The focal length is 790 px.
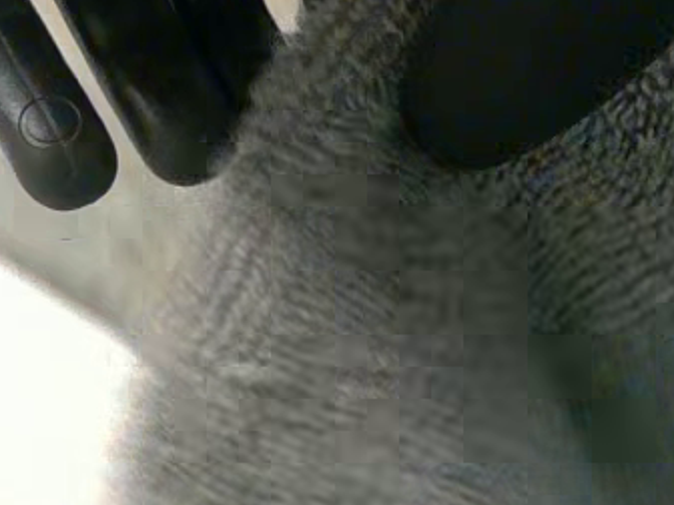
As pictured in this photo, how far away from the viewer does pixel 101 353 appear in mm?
536

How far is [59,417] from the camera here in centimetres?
52.4

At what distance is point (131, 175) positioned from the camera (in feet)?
1.71

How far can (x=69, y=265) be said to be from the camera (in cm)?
53.5
